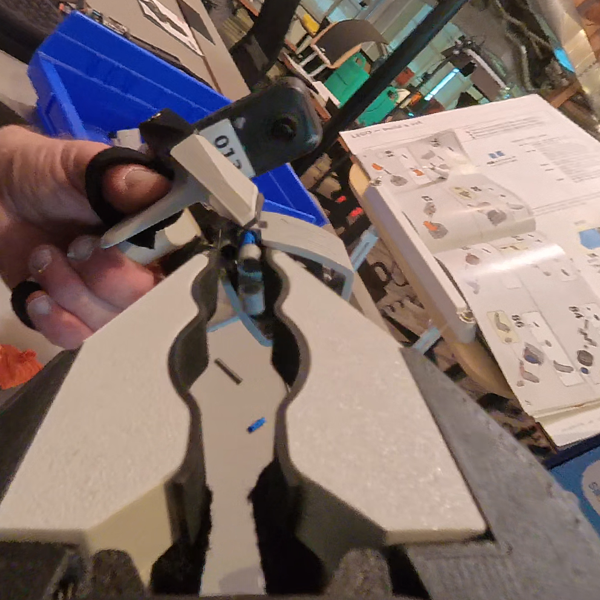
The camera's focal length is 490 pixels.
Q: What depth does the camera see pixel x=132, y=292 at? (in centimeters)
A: Measured from the camera, pixel x=132, y=292 is 22.5 cm away.
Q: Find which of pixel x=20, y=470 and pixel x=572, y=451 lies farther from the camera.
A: For pixel x=20, y=470 versus pixel x=572, y=451, the deeper object is pixel x=572, y=451.
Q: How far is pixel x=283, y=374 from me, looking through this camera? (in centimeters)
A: The depth of pixel x=283, y=374 is 11.2 cm.
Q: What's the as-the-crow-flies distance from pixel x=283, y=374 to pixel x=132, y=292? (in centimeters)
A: The distance of pixel x=283, y=374 from pixel x=132, y=292 is about 13.9 cm.
